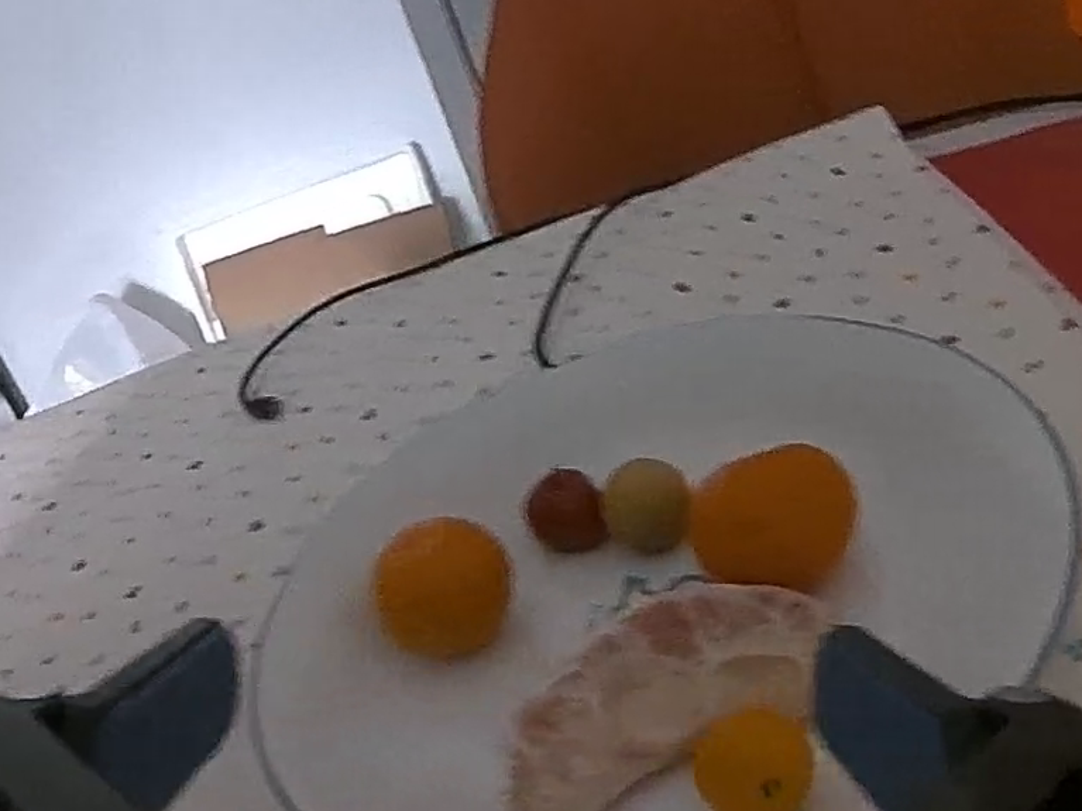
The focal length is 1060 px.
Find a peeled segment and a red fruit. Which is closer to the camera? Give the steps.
Peeled segment: pixel (662, 710), depth ~ 22.9 cm
Red fruit: pixel (566, 509), depth ~ 30.6 cm
Compare the depths: 22.9 < 30.6
Closer: peeled segment
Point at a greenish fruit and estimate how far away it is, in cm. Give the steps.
Position in the image: (643, 502)
Edge pixels: (646, 457), (646, 555)
Size in the image = 555 - 457 = 98 px
True size ~ 2.8 cm
Distance = focal length * true size / size in the image = 1060 * 2.8 / 98 = 30.3 cm
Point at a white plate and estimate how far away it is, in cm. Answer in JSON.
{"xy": [1029, 442], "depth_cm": 23.3}
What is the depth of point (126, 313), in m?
1.712
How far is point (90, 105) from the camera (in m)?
1.711
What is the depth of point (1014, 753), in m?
0.078
